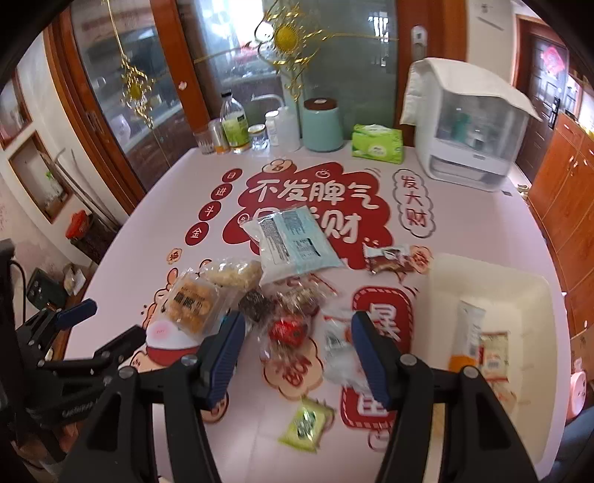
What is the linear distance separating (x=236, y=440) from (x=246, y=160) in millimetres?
623

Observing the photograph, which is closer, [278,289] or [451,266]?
[451,266]

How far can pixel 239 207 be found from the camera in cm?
46.3

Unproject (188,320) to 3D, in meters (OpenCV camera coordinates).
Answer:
(-0.156, 0.091, 0.287)

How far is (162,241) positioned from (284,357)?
14.31 inches

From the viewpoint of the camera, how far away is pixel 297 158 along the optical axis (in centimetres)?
54.9

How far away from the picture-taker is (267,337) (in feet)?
0.979

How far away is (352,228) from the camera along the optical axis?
1.285 ft

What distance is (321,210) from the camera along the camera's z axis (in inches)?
16.81

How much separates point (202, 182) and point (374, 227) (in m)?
0.446

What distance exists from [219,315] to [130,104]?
95.6 cm

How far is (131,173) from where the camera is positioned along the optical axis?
3.019 feet

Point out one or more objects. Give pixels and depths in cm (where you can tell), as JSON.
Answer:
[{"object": "white bin", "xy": [494, 286]}, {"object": "red candy", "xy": [289, 330], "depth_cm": 26.9}, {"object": "clear wrapper", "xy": [336, 346]}, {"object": "tube", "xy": [469, 330], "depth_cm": 23.7}, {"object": "green packet", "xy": [306, 427], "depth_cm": 21.1}]

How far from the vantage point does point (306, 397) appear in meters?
0.246

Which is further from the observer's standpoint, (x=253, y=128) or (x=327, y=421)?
(x=253, y=128)

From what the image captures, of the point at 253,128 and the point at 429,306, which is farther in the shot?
the point at 253,128

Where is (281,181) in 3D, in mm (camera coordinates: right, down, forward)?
(-36, -170, 498)

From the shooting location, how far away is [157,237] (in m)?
0.449
